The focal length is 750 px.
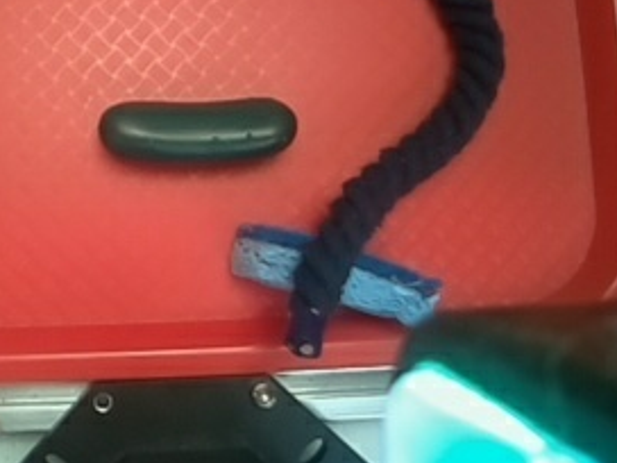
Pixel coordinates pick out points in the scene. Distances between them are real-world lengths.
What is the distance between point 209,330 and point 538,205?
0.478 feet

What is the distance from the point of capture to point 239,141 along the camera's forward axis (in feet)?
0.93

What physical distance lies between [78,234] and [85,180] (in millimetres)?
22

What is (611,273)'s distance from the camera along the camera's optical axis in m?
0.33

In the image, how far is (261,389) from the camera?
0.910ft

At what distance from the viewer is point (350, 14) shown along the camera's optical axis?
315 millimetres

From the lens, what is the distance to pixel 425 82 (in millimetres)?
321

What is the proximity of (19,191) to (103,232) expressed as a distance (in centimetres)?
3.7

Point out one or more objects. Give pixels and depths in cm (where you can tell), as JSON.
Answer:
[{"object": "pickle", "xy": [200, 132], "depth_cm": 27.9}, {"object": "blue scrap", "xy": [273, 262], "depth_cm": 28.5}, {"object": "dark blue rope", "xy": [477, 66]}]

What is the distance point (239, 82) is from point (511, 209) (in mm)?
123

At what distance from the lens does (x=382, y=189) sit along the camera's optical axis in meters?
0.29

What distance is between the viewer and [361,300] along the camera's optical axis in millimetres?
287

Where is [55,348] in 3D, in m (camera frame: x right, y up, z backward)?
(-0.091, -0.044, -0.269)

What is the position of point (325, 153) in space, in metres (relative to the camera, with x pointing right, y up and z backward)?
(0.008, 0.031, -0.311)

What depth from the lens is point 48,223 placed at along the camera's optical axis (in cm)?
28.2
